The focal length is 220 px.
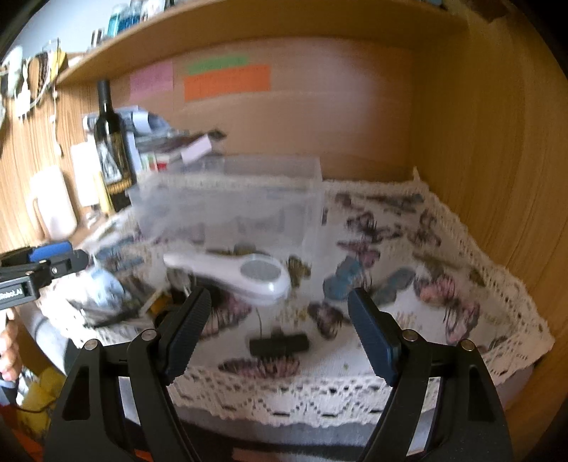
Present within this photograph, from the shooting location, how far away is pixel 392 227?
0.938 ft

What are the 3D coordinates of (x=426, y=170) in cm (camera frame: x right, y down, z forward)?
(27.7, -12.2, 32.9)

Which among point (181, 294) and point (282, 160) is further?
point (282, 160)

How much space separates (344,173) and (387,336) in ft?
1.468

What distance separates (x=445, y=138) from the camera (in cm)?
25.3

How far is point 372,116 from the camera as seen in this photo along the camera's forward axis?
385mm

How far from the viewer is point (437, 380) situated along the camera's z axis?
0.103 metres

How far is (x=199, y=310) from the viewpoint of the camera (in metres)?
0.090

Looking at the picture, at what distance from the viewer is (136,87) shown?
383mm

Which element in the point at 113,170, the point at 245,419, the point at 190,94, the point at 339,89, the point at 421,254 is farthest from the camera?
the point at 190,94

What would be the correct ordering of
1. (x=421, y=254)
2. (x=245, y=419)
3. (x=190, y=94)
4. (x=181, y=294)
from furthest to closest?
(x=190, y=94) → (x=421, y=254) → (x=181, y=294) → (x=245, y=419)

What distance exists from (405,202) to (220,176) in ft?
1.157

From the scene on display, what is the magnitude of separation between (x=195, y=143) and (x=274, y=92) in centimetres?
19.6

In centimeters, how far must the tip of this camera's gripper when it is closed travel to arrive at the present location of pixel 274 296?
4.2

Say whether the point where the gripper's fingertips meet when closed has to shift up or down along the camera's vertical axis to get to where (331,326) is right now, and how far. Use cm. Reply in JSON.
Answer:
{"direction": "down", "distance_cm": 3.7}

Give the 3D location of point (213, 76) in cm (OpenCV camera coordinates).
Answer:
(-14.2, -35.1, 37.5)

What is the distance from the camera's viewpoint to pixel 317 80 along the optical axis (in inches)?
14.34

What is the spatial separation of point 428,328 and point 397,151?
40.4cm

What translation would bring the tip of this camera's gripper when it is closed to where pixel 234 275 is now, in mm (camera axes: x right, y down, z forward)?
(-37, -4, 46)

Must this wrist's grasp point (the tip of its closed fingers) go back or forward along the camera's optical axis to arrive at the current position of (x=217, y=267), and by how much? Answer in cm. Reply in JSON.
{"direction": "forward", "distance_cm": 5.7}

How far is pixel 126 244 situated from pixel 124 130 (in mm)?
243

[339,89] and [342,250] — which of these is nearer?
[342,250]

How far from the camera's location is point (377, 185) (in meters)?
0.394

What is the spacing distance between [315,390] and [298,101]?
471 millimetres

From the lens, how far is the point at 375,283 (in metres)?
0.202

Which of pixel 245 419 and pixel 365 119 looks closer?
pixel 245 419

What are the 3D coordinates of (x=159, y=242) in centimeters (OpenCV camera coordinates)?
(-16.1, 0.9, 26.7)
